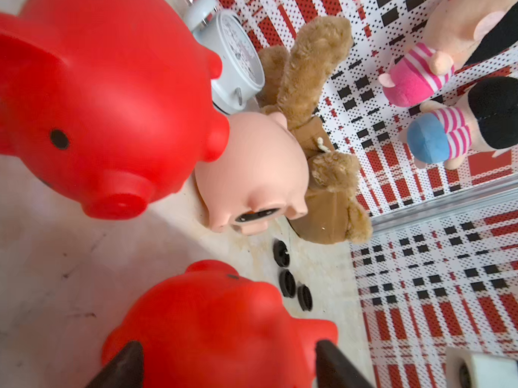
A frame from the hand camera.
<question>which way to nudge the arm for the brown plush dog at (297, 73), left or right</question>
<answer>right</answer>
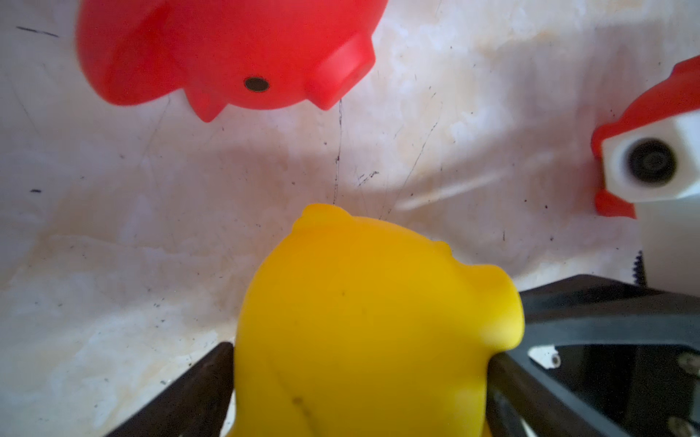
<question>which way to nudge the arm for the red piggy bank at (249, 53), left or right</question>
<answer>left</answer>
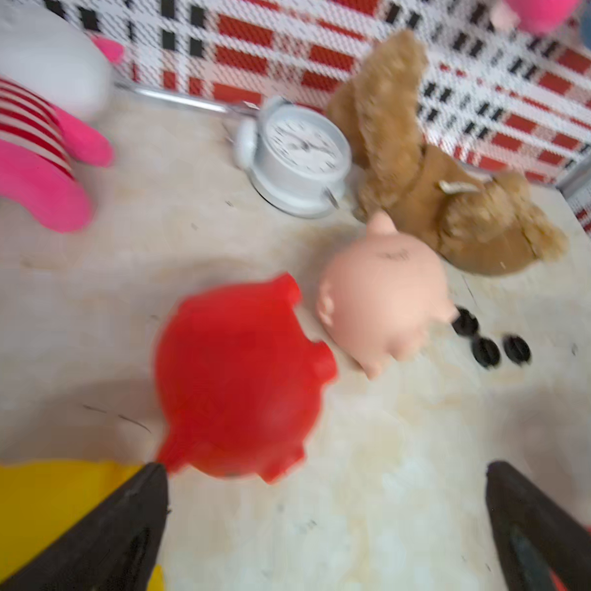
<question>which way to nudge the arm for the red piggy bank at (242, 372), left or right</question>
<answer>left</answer>
